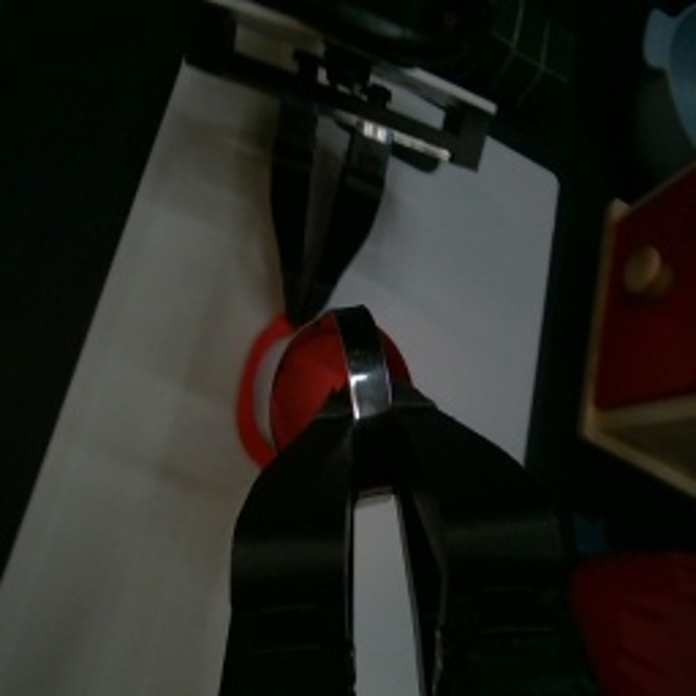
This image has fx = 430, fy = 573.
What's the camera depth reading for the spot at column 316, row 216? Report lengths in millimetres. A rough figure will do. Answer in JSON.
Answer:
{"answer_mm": 266}
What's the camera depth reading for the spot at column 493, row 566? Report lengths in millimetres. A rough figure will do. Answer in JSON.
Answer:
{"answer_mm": 70}
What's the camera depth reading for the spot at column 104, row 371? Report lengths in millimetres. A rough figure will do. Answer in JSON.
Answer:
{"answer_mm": 227}
